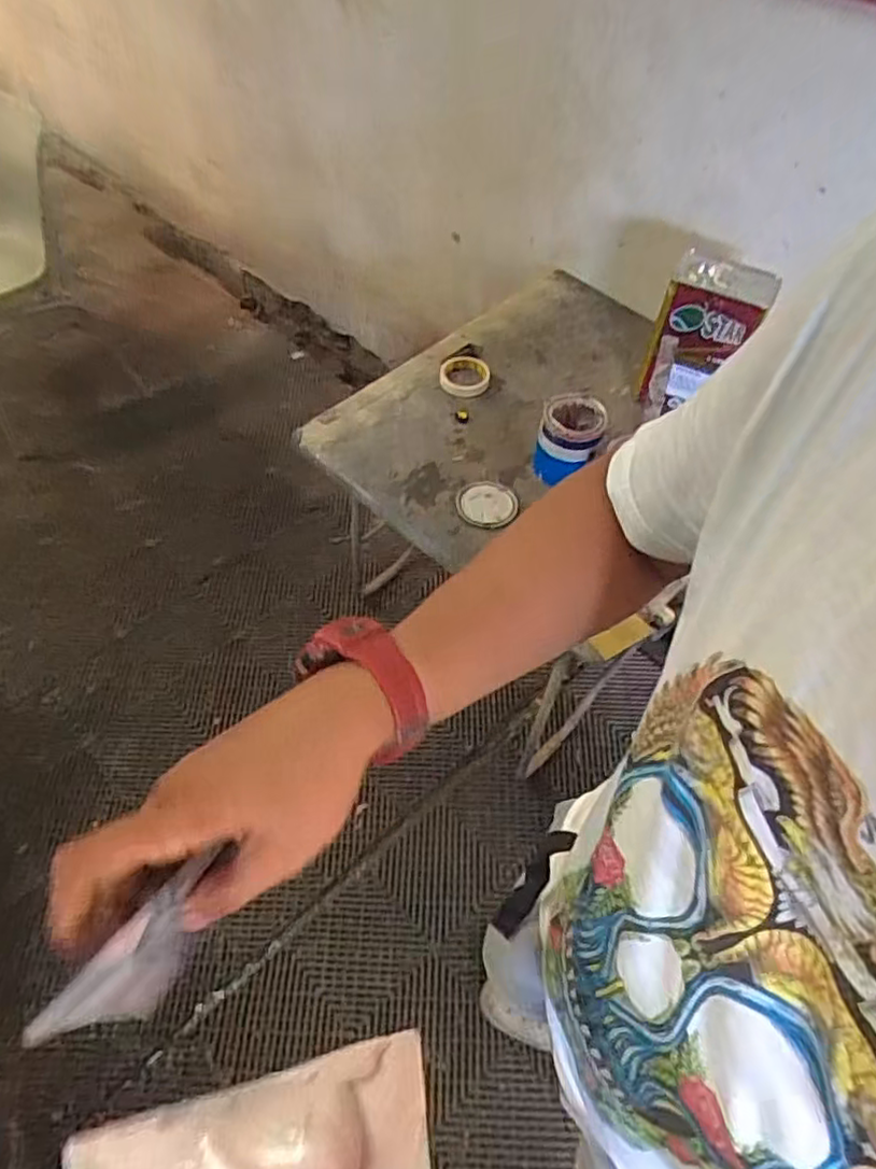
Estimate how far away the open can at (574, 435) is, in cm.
120.1
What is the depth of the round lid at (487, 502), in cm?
119.3
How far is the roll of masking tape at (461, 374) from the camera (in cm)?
138.5
